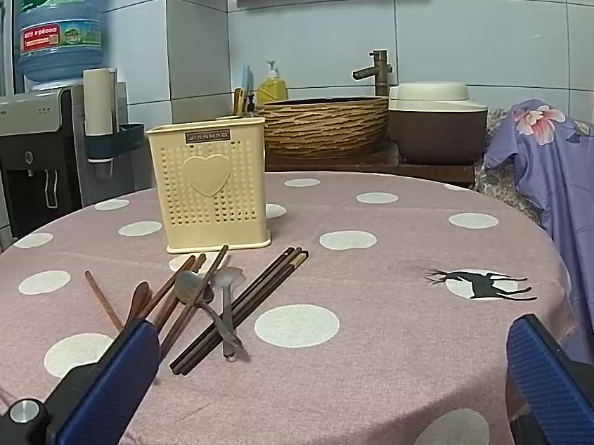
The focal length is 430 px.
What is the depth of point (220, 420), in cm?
23.8
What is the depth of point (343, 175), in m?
0.906
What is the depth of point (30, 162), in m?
0.949
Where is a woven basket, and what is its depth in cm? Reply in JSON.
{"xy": [336, 127], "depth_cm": 104.2}
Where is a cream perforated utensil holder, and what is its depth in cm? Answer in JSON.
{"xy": [207, 165], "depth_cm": 49.2}
